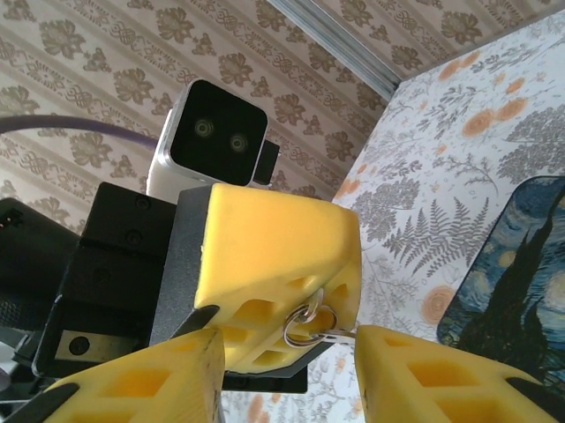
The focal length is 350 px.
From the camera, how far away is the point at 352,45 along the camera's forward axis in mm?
728

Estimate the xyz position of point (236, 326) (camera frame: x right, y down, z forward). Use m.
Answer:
(-0.013, 0.030, 0.090)

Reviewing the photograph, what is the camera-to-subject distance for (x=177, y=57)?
2.166 ft

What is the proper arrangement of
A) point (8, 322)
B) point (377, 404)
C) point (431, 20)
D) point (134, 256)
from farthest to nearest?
point (431, 20) > point (8, 322) > point (134, 256) > point (377, 404)

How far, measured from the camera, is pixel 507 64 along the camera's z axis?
0.44 m

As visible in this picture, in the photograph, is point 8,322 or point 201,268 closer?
point 201,268

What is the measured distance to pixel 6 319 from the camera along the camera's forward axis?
0.16 metres

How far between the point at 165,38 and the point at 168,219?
2.095 feet

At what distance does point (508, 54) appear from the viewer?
1.459ft

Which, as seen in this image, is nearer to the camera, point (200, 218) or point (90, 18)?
point (200, 218)

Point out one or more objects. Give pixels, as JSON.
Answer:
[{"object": "small metal ring", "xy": [305, 328]}]

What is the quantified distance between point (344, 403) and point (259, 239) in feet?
1.14

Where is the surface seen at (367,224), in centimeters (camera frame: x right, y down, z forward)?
(12.4, 2.0, 51.7)

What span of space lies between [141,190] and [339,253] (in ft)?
2.13

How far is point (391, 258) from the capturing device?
0.43m

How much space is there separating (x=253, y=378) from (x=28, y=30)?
73.3 cm

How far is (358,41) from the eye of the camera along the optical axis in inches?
28.50

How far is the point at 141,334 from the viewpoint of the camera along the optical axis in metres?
0.12
